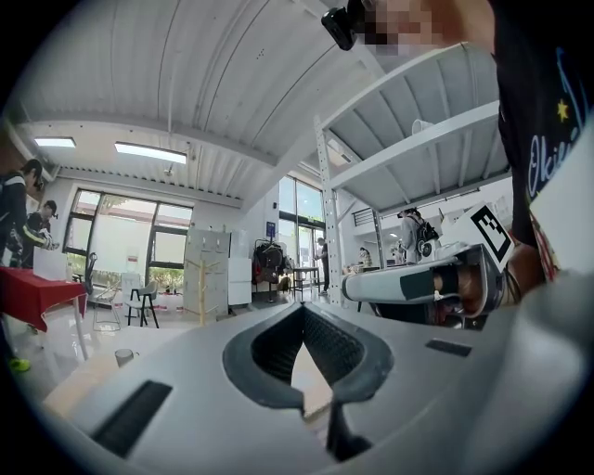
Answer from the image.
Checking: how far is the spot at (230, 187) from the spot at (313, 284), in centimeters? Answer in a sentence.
The Euclidean distance from the spot at (230, 187) to the spot at (313, 284) measures 367.8cm.

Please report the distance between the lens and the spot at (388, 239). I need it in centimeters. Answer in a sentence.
The estimated depth of the spot at (388, 239) from the camera is 762.7cm.

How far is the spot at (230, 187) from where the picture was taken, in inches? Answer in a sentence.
The distance between the lens and the spot at (230, 187) is 122.0in.

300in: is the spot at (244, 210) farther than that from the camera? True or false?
false

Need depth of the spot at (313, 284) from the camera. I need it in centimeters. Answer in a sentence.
The estimated depth of the spot at (313, 284) from the camera is 435.5cm.

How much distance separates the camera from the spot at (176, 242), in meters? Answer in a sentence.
The depth of the spot at (176, 242) is 2.758m.

